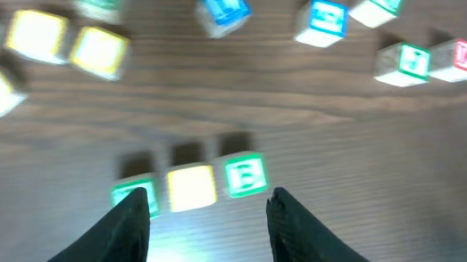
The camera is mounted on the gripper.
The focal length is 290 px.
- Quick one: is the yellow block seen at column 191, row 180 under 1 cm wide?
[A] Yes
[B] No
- B
